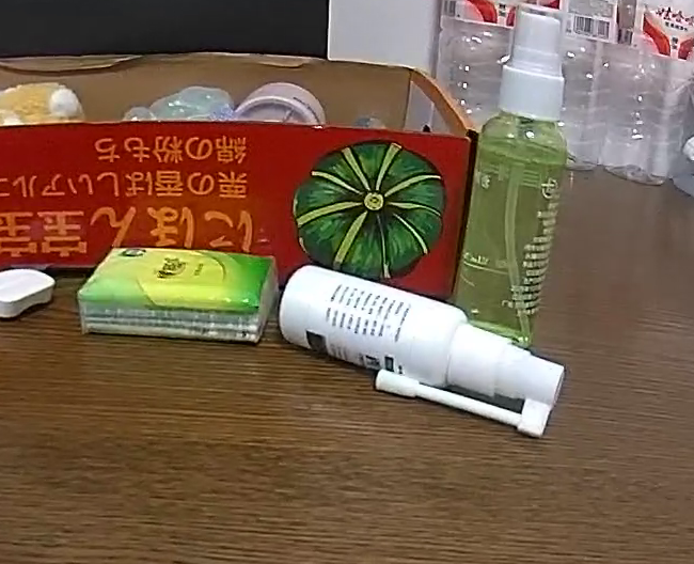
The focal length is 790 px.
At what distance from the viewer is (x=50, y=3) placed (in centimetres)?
48.5

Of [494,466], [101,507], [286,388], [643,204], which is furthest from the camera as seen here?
[643,204]

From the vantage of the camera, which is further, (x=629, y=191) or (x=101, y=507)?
(x=629, y=191)

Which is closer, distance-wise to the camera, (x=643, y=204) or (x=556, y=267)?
(x=556, y=267)

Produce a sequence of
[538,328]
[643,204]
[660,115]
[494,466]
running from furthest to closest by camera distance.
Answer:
[660,115] → [643,204] → [538,328] → [494,466]

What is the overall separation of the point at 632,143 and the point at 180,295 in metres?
0.470

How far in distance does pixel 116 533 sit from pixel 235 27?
1.275ft

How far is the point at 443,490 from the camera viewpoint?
21.3 centimetres

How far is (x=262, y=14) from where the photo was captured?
0.493 meters

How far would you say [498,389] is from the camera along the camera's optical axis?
247mm

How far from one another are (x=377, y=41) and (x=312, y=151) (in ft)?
1.153

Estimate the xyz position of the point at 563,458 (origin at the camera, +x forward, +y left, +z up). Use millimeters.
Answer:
(234, -67, -51)

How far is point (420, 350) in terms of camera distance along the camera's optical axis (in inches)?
9.86

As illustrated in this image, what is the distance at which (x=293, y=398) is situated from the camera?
24.8cm

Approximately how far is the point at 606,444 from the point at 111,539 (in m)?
0.157

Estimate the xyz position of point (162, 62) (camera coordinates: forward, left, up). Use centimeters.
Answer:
(49.5, 11.2, 14.6)

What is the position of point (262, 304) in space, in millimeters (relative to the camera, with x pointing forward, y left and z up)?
(277, 29, -8)

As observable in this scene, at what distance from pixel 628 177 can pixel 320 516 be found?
1.641 ft

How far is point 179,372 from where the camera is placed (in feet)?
0.845

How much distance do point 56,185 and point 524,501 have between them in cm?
21.1

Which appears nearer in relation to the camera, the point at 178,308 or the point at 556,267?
the point at 178,308

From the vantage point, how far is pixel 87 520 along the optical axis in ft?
0.609

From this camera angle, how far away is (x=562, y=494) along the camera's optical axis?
8.56 inches
